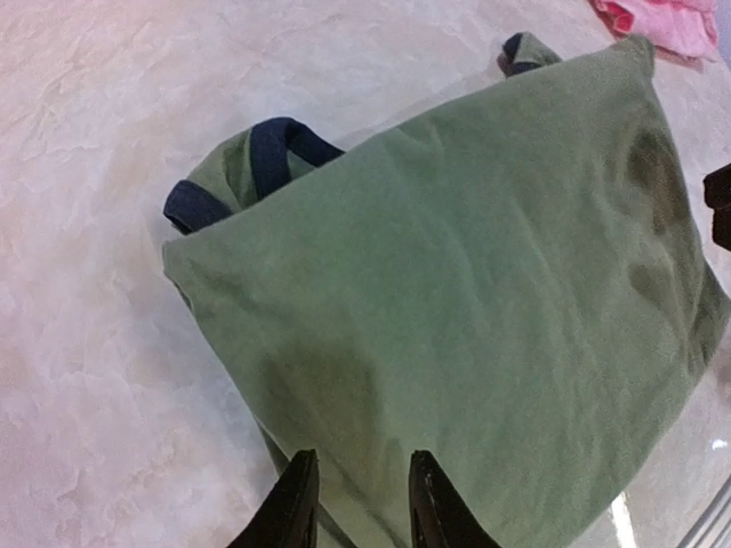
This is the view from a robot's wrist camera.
Along the line the hand is pointing, how far ahead of the fingertips does the green cloth seen at [486, 291] lie?
a: 232 mm b: 82 mm c: 138 mm
b

Which direction and how far sideways to align the fingertips with the green cloth seen at [486, 291]?
a: left by 53 mm b: right by 53 mm
b

